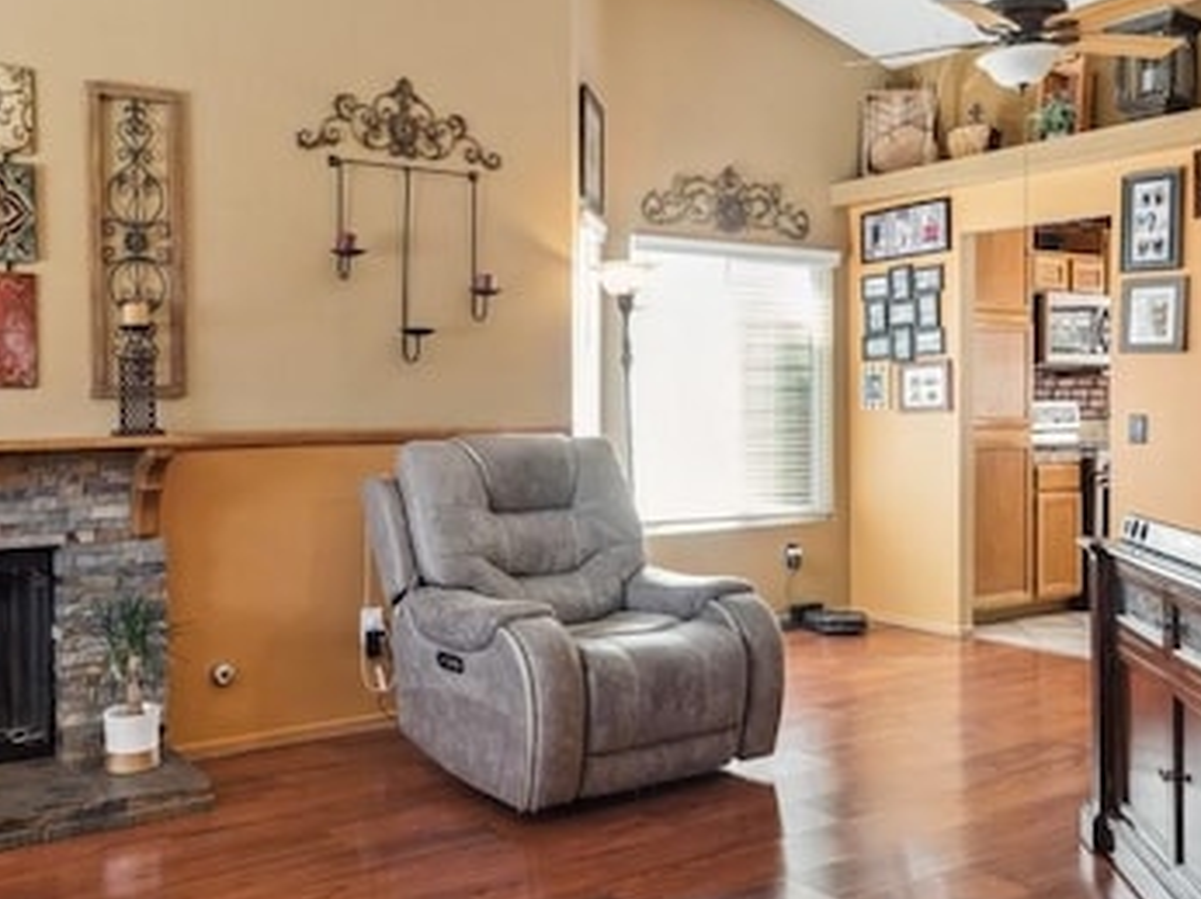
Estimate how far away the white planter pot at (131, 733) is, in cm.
367.0
